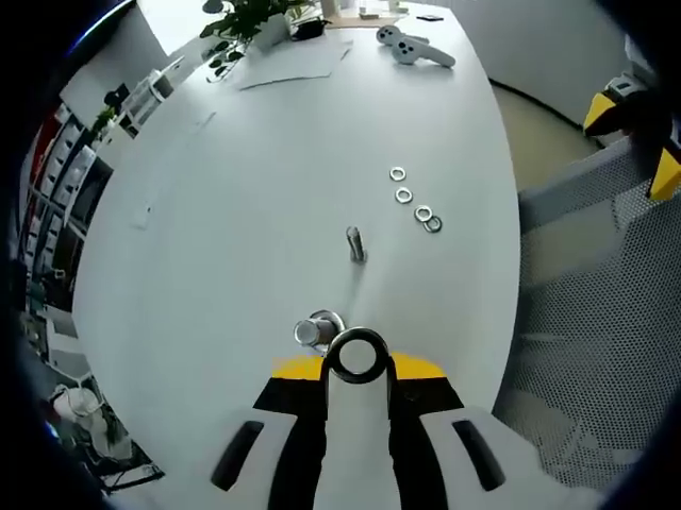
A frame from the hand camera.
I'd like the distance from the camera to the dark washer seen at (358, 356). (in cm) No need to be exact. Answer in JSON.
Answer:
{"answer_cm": 19}
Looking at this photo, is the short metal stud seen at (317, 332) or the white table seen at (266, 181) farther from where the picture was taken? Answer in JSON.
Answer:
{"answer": "white table"}
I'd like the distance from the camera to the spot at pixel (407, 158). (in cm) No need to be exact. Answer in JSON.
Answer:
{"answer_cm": 25}
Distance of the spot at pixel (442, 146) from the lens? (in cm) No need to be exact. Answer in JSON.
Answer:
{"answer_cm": 25}
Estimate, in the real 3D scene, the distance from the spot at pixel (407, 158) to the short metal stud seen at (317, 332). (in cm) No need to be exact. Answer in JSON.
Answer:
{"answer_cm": 22}
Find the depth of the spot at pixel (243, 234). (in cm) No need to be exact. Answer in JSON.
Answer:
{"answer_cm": 24}
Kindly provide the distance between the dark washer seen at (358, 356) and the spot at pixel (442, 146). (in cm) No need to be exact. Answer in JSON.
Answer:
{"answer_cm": 27}
